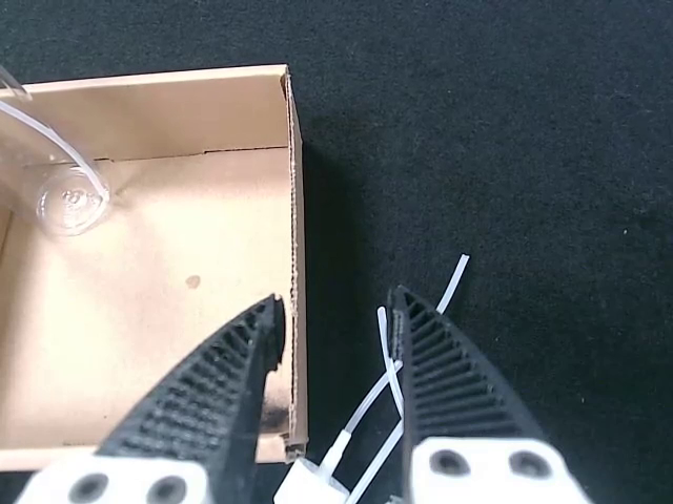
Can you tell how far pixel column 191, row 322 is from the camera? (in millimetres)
Approximately 208 mm.
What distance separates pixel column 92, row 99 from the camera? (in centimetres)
Approximately 20.7 cm.
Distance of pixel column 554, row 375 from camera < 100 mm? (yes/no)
No.
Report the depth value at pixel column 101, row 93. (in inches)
Approximately 8.0 in.
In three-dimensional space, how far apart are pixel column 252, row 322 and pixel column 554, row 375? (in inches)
Approximately 5.3 in.
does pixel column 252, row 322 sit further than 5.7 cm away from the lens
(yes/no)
Yes.
